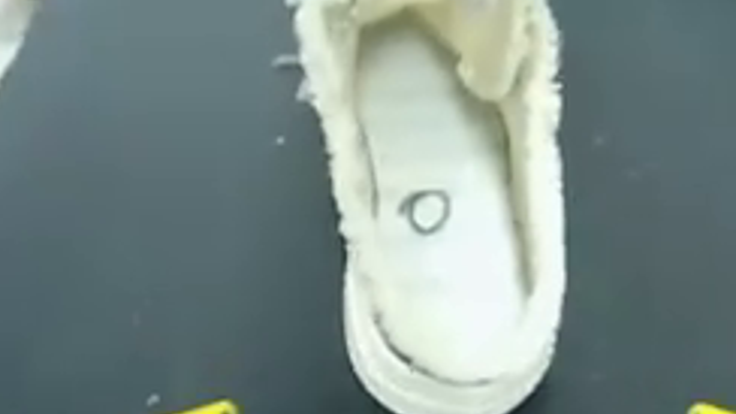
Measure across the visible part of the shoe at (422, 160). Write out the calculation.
Actual size ≈ 7.9 cm
Opposite edges: (329, 173), (556, 142)
Size in pixels = sqrt((556 - 329)^2 + (173 - 142)^2) = 229 px
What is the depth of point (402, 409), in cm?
21.5
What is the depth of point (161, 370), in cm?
22.0
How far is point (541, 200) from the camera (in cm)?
22.0
